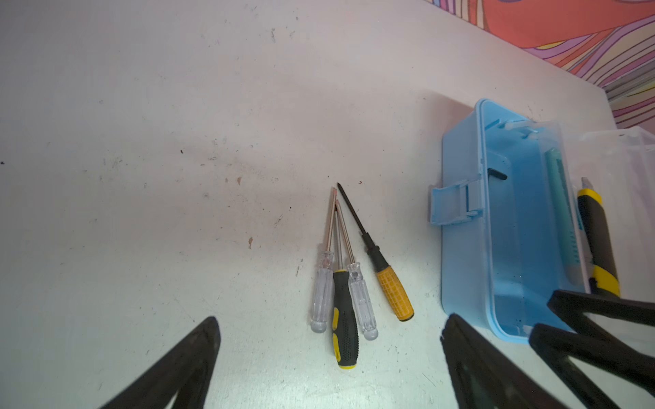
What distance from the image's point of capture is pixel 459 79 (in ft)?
1.35

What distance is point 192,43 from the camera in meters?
0.27

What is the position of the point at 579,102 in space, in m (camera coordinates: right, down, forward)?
(0.575, -0.212, 0.525)

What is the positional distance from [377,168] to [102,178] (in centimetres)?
29.2

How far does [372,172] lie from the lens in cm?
30.3

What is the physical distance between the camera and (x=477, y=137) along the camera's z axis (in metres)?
0.28

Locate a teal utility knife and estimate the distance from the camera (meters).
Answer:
[563, 212], 0.266 meters

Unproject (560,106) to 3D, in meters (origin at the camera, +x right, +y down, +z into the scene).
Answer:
(0.502, -0.192, 0.495)

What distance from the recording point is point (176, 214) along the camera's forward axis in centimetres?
22.3

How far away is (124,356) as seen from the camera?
18.6 centimetres

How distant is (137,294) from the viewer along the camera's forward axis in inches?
7.81

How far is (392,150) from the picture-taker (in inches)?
12.70

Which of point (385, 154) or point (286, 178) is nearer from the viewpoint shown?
point (286, 178)

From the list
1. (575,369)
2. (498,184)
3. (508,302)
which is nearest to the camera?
(575,369)

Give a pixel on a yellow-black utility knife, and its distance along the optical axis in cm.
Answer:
[599,240], 26.4 cm

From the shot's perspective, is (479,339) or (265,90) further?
(265,90)

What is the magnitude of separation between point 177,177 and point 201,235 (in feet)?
0.20

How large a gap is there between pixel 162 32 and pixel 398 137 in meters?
0.32

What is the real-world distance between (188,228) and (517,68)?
0.66 metres
